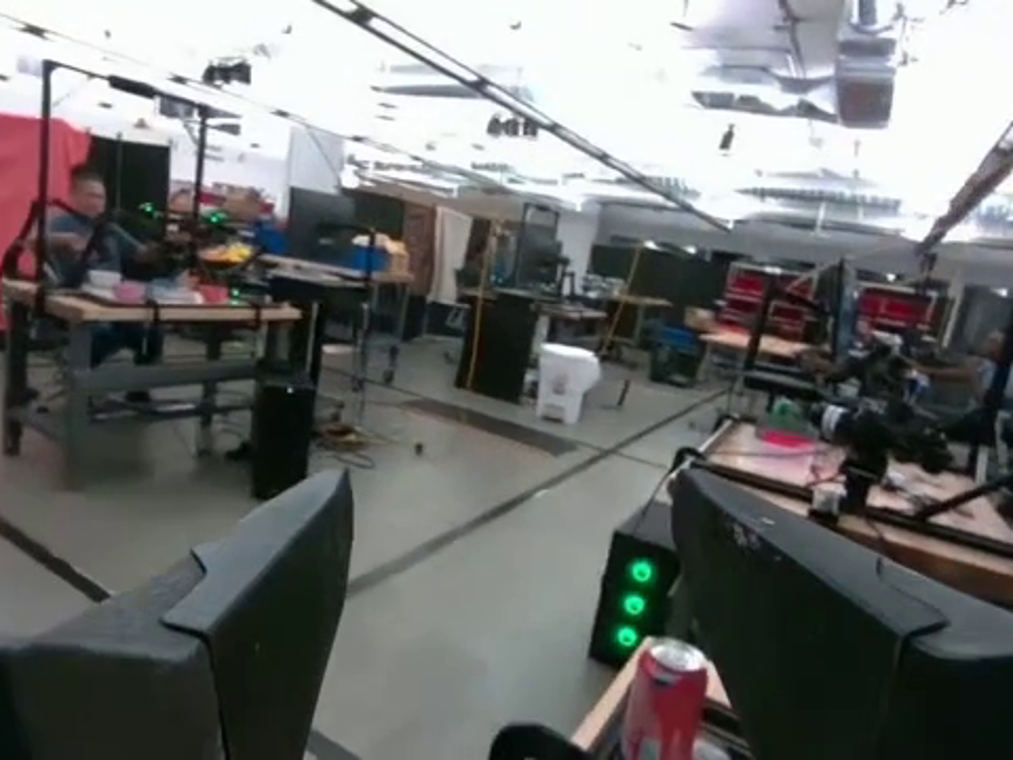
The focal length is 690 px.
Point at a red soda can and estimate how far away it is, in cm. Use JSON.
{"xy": [661, 714], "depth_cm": 62.9}
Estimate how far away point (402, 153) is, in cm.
579.9
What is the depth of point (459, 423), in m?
5.05
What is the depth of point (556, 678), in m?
2.26
